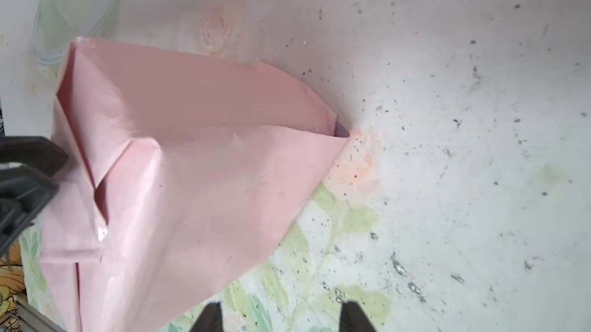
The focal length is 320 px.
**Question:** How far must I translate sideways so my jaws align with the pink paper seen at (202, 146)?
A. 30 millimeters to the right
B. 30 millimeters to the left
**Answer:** B

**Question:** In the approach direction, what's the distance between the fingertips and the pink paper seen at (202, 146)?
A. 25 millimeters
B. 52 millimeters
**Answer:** B

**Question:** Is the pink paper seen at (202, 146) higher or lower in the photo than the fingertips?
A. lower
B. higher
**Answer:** B

